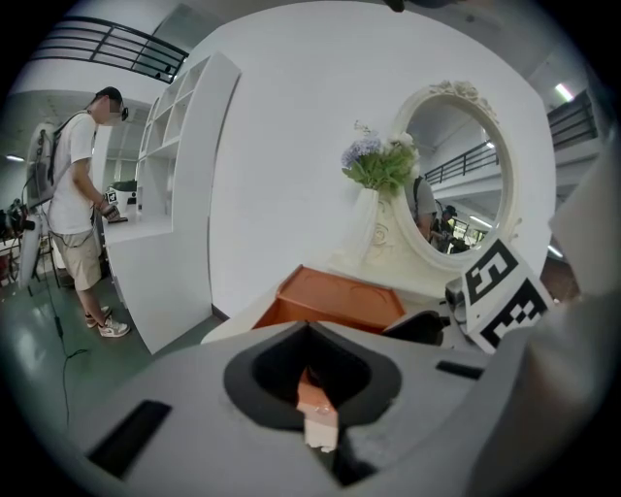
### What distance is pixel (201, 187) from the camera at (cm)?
Approx. 72.0 centimeters.

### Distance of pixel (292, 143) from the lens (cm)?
Approx. 54.7 centimeters.

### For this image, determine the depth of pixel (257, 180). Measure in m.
Approx. 0.648 meters.

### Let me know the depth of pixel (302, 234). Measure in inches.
Approx. 24.0 inches.

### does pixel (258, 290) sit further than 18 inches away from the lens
Yes.

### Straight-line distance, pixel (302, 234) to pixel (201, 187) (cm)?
Approx. 69.0 centimeters.

